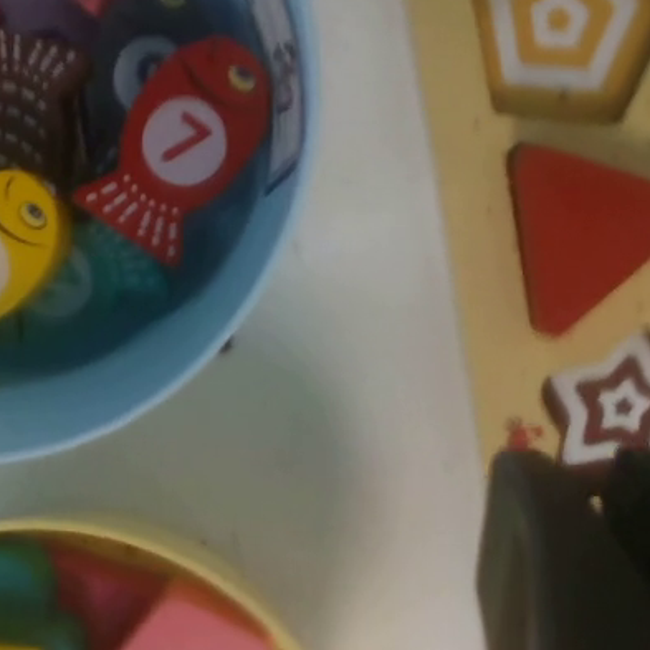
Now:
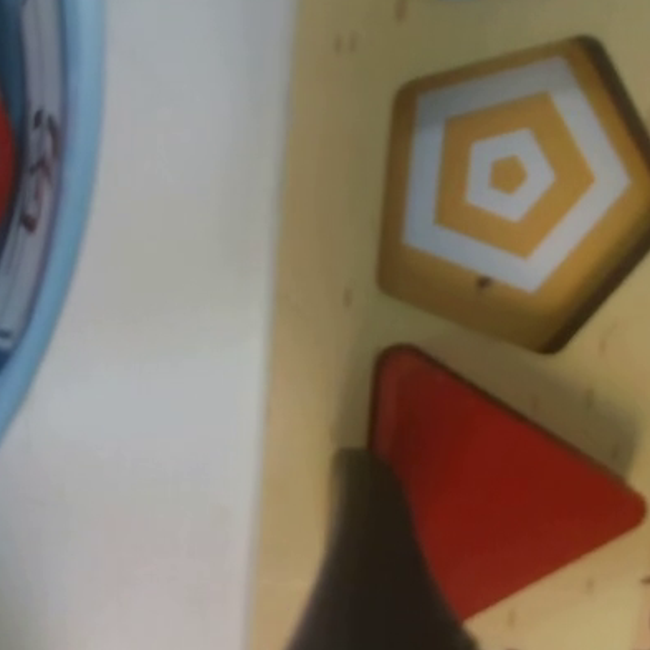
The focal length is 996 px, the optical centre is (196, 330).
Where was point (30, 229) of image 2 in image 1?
[287, 109]
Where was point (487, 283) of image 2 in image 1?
[565, 92]
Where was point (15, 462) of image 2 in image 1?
[300, 286]
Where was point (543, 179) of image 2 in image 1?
[582, 15]
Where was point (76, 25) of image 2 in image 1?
out of view
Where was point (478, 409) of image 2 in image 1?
[579, 165]
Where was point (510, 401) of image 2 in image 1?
[602, 159]
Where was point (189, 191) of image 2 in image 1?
[363, 92]
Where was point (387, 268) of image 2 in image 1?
[498, 100]
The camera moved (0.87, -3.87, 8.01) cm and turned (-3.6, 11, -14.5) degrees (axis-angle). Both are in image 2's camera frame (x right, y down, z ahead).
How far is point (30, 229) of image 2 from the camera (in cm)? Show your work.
In image 1: (287, 109)
Lens distortion: small
Corrected for the turn = (287, 109) rotated by (3.6, -11, 14.5) degrees = (158, 50)
Shift in y = 50 - 229 = -179 px
Pixels from centre = 50 - 330 = -280 px
Depth = (focal length * move down - pixels from centre * move ahead) / shift = (996 * (-3.87) - (-280) * 8.01) / (-179) = (-3854.52 - (-2242.8)) / (-179) = -1611.72 / (-179) = 9.0 cm
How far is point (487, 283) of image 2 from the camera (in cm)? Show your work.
In image 1: (565, 92)
Lens distortion: small
Corrected for the turn = (565, 92) rotated by (3.6, -11, 14.5) degrees = (417, 114)
Shift in y = 114 - 283 = -169 px
Pixels from centre = 114 - 330 = -216 px
Depth = (focal length * move down - pixels from centre * move ahead) / shift = (996 * (-3.87) - (-216) * 8.01) / (-169) = (-3854.52 - (-1730.16)) / (-169) = -2124.36 / (-169) = 12.6 cm
